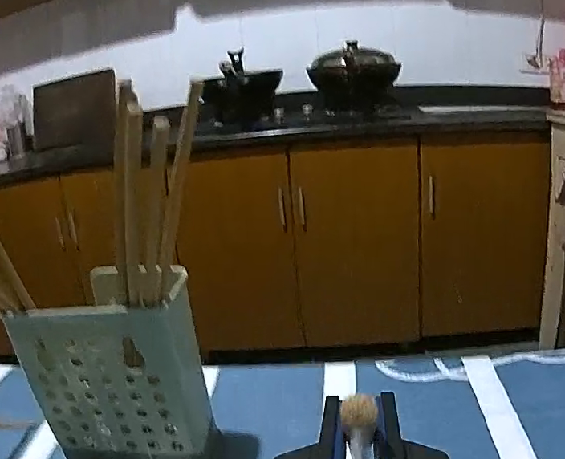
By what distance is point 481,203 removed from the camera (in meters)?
1.392

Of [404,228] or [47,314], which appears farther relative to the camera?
[404,228]

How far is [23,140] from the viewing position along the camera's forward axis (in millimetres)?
2011

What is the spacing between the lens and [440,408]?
371mm

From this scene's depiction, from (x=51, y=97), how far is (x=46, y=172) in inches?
25.64

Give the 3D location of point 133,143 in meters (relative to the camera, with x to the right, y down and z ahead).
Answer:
(-0.070, -0.041, 0.224)

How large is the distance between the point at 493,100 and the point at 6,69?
85.51 inches

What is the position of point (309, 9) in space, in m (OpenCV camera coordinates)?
(0.079, -0.868, 1.815)

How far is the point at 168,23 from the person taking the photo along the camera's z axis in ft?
6.197

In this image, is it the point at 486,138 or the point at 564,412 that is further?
the point at 486,138

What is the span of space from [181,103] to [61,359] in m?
1.791

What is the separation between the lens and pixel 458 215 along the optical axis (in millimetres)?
1413

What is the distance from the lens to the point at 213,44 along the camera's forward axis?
1.893 metres

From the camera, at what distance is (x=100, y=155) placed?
4.946ft

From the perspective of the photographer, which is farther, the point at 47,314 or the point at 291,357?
the point at 291,357

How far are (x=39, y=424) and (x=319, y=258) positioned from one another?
1160 millimetres

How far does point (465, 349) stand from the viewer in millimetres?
1549

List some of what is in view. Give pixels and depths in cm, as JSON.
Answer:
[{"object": "pale green perforated utensil holder", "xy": [113, 391], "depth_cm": 30.7}]
